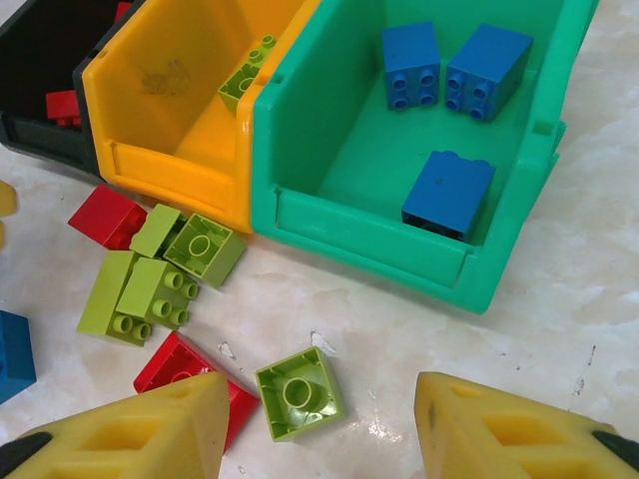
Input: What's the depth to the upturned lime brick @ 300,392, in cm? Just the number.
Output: 17.9
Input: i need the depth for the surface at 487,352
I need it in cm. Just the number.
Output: 18.2
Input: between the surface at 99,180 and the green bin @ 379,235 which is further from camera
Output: surface at 99,180
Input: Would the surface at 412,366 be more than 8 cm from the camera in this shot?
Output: Yes
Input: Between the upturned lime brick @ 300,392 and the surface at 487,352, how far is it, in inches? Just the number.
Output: 3.5
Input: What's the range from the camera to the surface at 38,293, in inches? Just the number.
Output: 10.5
